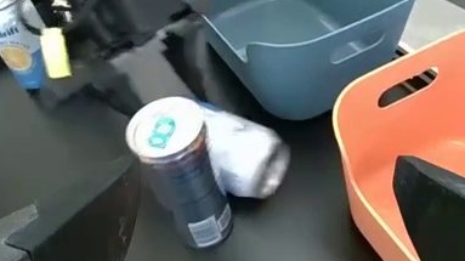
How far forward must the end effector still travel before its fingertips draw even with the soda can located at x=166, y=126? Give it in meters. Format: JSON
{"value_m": 0.149}
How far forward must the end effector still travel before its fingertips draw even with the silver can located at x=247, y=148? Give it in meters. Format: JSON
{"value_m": 0.201}
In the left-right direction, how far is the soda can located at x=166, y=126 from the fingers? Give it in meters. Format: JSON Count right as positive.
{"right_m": -0.053}
